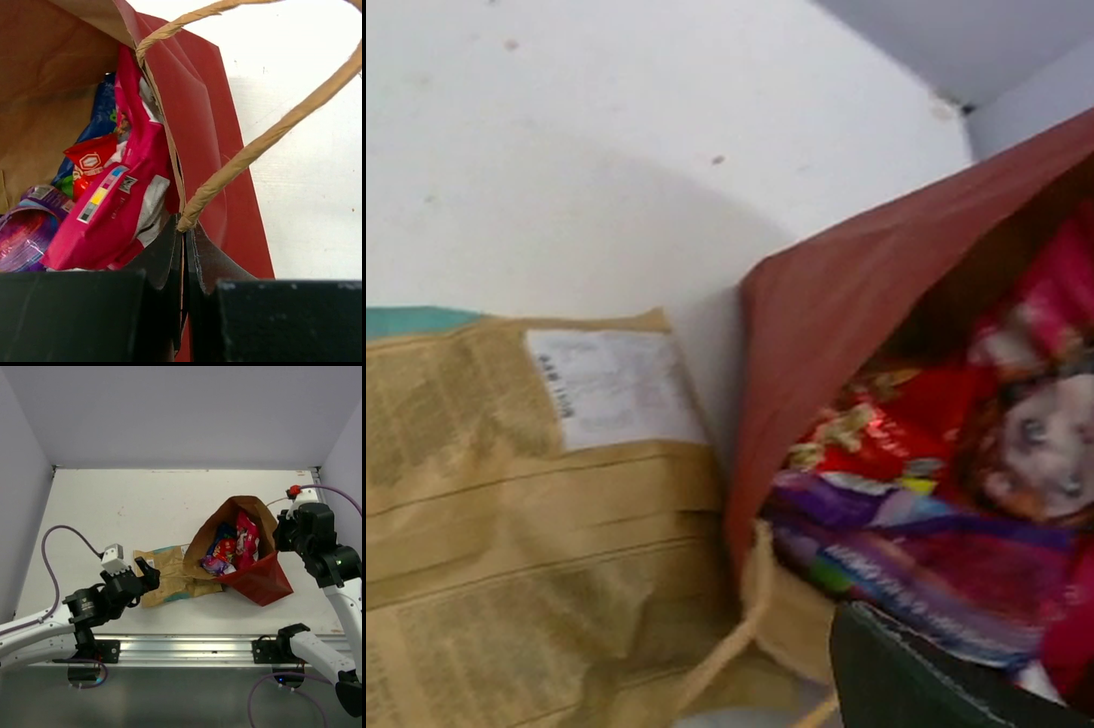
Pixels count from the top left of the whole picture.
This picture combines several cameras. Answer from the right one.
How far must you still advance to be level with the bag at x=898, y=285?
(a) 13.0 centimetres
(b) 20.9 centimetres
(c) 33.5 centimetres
b

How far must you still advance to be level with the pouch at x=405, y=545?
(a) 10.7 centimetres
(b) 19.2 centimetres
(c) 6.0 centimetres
a

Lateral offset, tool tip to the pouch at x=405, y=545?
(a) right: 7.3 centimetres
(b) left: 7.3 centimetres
b

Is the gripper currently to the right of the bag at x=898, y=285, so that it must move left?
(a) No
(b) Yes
a

